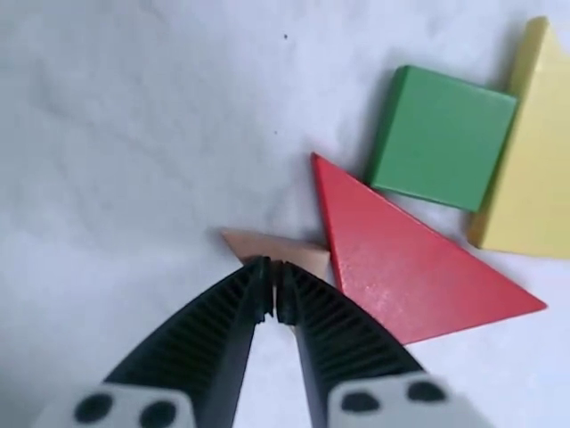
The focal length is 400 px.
Q: how far away is the green square located at <441, 137> from the camera in this shot
A: ~11.4 centimetres
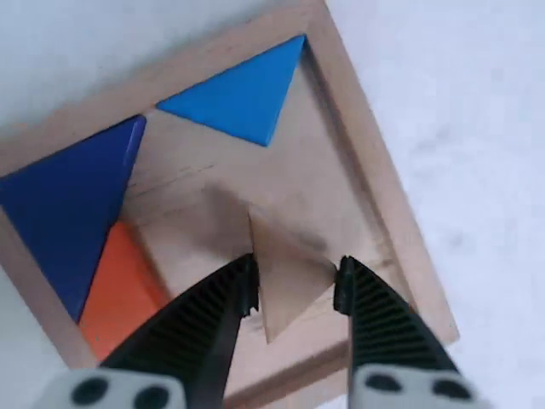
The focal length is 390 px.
Q: how far away is the surface at <99, 225> from the camera in this shot
A: ~12.5 centimetres
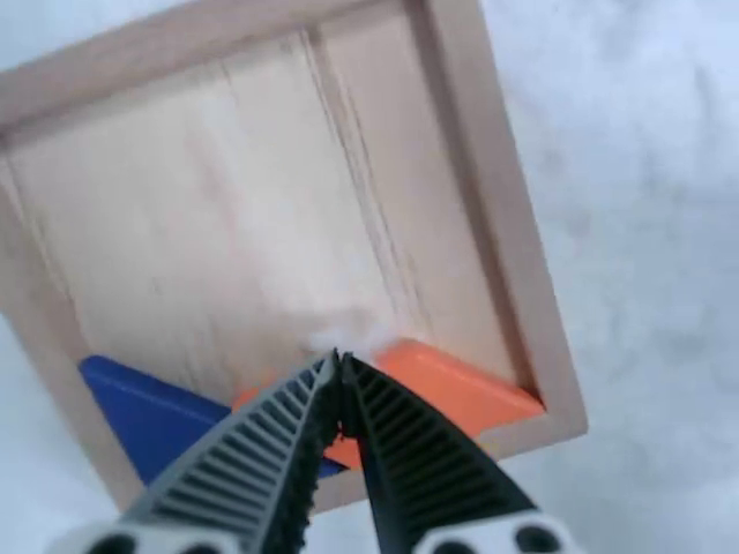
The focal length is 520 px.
Q: how far away is the square wooden tray located at <497, 208> from the camera in this shot
A: ~10.6 centimetres
